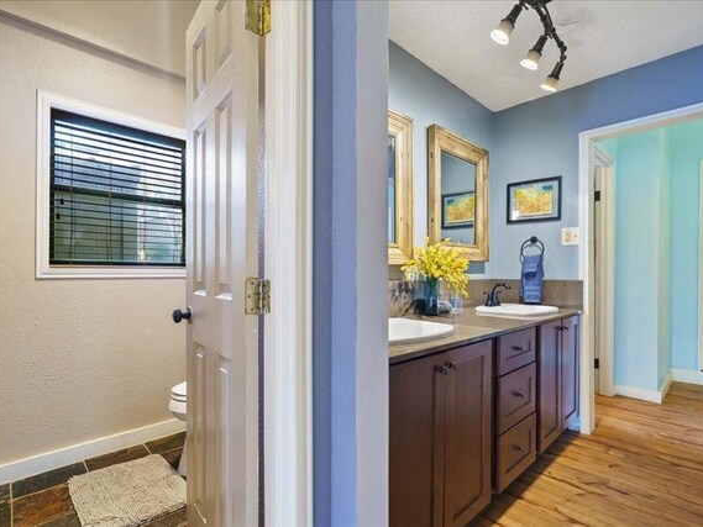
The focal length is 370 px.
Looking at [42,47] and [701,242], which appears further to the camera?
[701,242]

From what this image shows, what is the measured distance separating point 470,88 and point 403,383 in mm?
2226

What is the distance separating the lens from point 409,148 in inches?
81.9

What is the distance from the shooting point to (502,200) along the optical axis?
2.79 meters

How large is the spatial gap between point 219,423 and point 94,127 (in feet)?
6.23

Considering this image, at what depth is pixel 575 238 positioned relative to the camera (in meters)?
2.45

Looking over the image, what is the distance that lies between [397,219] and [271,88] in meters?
1.28

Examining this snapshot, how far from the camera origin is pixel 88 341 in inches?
77.6

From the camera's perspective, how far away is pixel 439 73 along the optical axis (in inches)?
91.6

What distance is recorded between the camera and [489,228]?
279 cm

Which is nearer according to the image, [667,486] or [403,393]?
[403,393]

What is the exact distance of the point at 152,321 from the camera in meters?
2.19

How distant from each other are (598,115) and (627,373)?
212cm

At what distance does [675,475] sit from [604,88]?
2.29 m

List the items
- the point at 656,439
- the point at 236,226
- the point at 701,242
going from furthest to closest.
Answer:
the point at 701,242 → the point at 656,439 → the point at 236,226

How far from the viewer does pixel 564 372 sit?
7.15 ft

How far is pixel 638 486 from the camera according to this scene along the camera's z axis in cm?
180

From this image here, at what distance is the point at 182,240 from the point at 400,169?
1489mm

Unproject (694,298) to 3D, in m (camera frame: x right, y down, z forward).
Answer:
(3.12, 0.31, 3.33)

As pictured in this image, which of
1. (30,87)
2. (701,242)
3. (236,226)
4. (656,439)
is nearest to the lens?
(236,226)

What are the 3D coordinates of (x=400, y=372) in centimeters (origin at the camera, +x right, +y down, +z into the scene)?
(14, 31, 106)

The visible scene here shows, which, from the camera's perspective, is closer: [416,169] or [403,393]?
[403,393]

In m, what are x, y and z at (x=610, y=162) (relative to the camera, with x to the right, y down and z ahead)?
(2.14, -0.84, 3.03)
